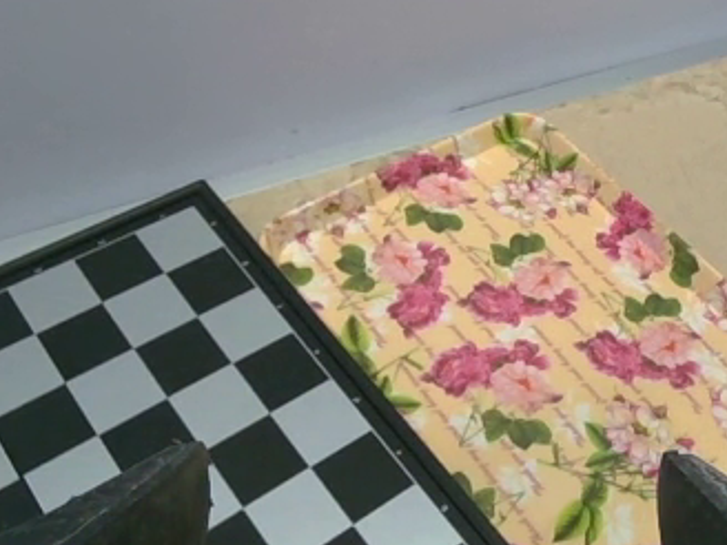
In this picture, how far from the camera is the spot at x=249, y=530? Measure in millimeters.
Estimated at 386 mm.
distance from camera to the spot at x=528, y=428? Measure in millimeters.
Around 435 mm.
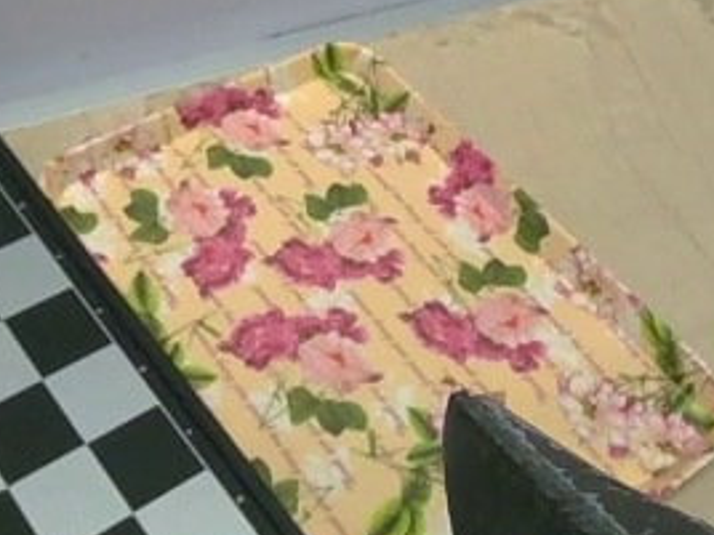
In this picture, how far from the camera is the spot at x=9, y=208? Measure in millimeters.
Estimated at 475 mm.
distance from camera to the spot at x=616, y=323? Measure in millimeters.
Around 521 mm.
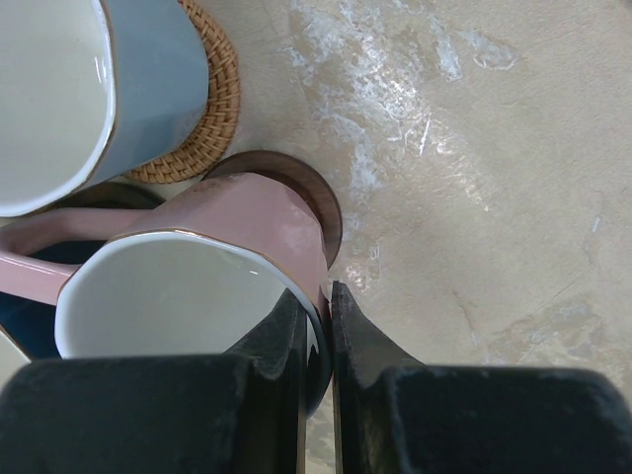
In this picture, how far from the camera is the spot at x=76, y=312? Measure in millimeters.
Estimated at 115 mm.
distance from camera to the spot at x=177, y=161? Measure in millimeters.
Around 215 mm.
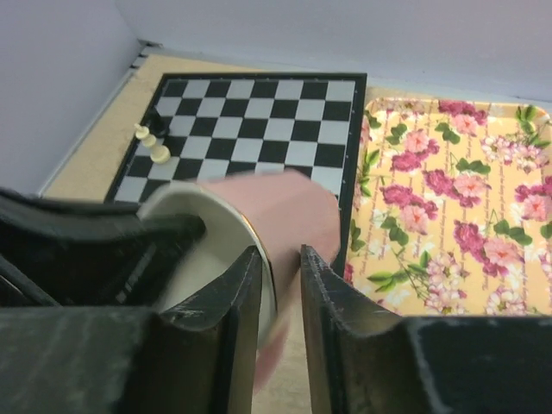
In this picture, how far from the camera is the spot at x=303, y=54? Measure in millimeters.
Estimated at 530 mm.
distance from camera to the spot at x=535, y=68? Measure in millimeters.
Around 412 mm.
